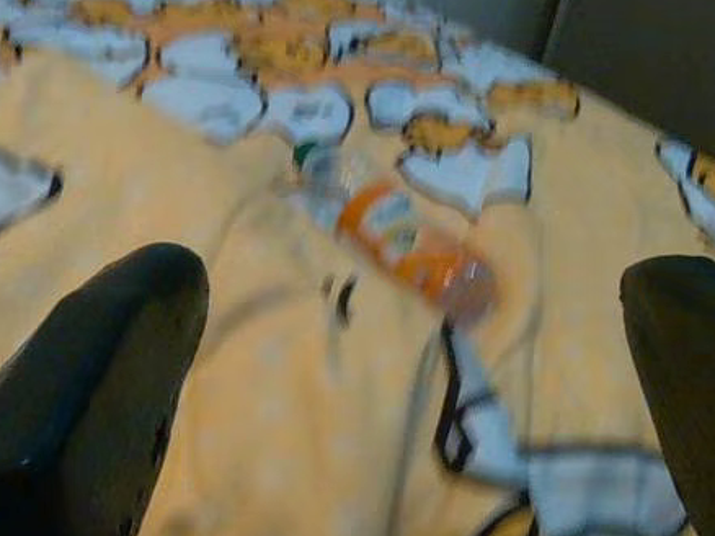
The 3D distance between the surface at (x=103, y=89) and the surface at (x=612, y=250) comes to 37.4 centimetres.
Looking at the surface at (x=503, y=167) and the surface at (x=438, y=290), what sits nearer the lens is the surface at (x=438, y=290).
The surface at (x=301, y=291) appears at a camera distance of 30.0 centimetres.
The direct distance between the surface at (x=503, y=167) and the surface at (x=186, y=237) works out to 31.8 centimetres.
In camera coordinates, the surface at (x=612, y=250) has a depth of 48.0 centimetres.
